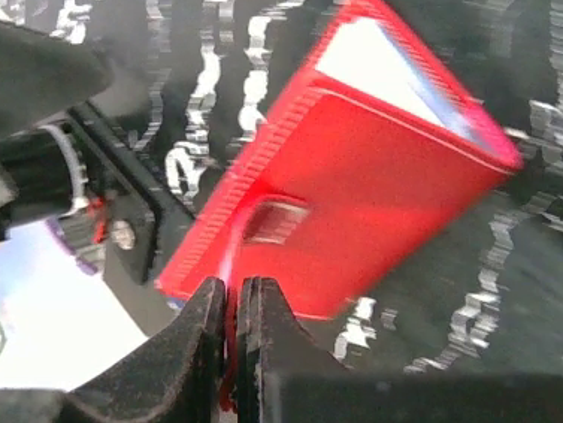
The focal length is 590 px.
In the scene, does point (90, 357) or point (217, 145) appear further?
point (90, 357)

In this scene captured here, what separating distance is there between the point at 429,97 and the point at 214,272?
9.0 centimetres

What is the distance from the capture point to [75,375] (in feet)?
1.852

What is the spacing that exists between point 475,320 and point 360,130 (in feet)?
0.304

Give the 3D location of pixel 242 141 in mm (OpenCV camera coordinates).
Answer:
(-19, -33, 279)

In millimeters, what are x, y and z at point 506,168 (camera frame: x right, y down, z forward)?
(70, -13, 183)

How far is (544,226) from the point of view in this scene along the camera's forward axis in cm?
18.3

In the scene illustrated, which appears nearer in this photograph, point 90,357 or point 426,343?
point 426,343

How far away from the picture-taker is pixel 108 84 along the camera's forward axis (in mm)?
224

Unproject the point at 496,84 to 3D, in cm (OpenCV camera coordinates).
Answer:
(6.6, -3.9, 18.2)

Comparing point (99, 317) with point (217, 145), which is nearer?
point (217, 145)

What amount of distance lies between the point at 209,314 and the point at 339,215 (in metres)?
0.086

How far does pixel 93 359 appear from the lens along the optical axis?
0.514m

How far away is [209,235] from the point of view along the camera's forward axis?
7.36 inches

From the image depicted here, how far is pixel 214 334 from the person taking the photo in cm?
10.9

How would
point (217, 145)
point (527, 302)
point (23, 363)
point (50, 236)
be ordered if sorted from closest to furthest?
point (527, 302) → point (217, 145) → point (50, 236) → point (23, 363)

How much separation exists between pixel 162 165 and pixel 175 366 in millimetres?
265

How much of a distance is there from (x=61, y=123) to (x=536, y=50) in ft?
1.042

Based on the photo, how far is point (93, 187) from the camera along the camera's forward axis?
0.398 meters

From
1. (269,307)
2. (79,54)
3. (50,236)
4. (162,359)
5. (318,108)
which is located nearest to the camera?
(162,359)

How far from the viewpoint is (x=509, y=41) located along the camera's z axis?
176 mm

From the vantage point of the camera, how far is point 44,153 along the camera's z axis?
376mm

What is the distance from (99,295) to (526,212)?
0.360 meters
